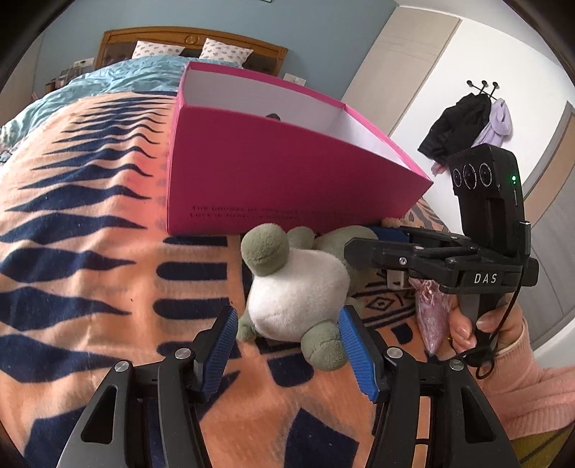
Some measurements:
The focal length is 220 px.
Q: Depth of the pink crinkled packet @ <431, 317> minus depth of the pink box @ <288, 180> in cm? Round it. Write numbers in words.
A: Three centimetres.
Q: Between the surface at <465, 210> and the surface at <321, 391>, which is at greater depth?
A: The surface at <465, 210>.
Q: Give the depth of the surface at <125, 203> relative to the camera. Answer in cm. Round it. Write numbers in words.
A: Fifteen centimetres.
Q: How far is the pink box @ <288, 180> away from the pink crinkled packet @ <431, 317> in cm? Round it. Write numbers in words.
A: Twenty centimetres.
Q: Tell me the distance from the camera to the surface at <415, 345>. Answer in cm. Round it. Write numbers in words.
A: Nineteen centimetres.
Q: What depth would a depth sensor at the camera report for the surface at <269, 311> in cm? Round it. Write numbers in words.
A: Eleven centimetres.
